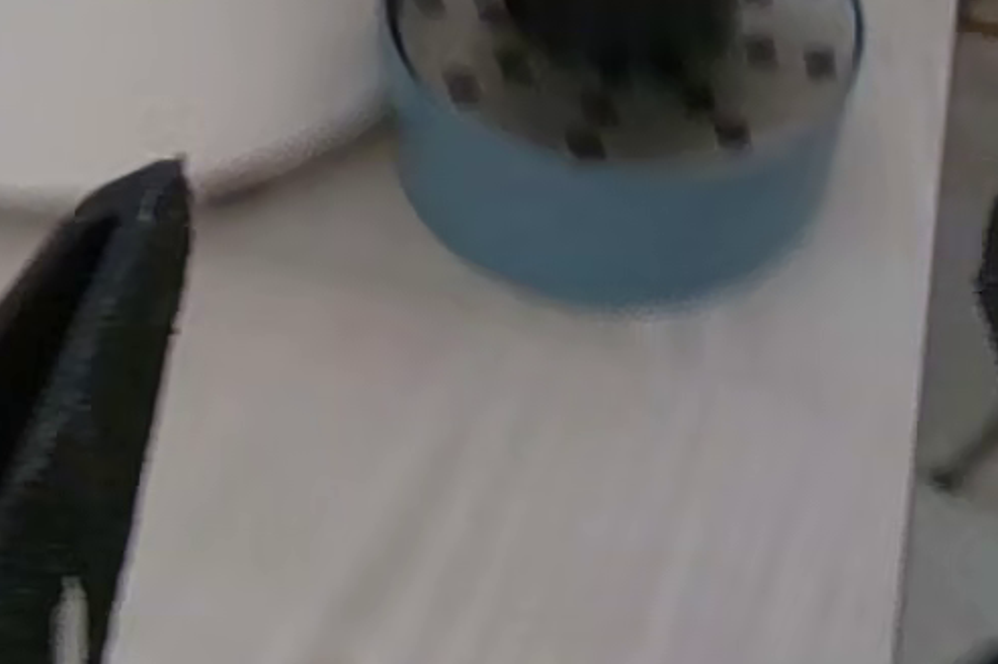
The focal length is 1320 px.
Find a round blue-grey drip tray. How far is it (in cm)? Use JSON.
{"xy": [620, 185], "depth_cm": 29.7}
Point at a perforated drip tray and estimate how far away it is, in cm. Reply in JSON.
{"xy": [656, 114], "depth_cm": 30.8}
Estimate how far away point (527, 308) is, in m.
0.33
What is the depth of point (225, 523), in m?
0.29
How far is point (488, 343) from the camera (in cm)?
32.4
